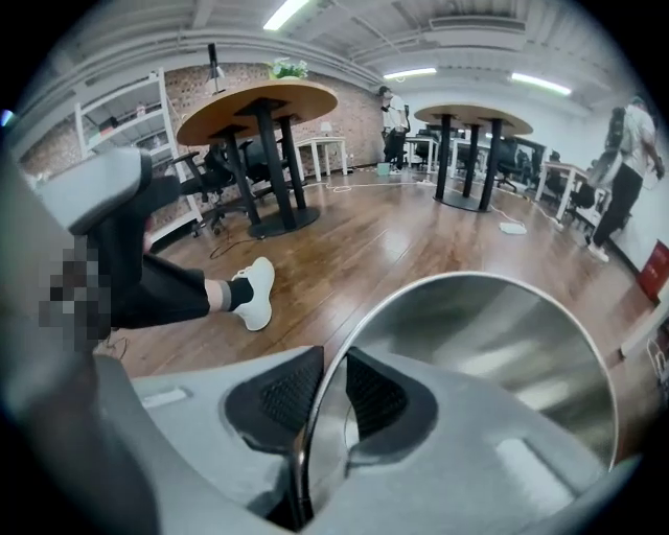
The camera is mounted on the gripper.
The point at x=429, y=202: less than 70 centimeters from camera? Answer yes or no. no
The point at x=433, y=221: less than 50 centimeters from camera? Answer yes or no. no
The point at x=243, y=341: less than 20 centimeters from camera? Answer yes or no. no
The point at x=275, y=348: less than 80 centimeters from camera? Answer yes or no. yes
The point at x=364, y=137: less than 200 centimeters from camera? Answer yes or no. no
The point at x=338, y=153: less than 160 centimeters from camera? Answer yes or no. no
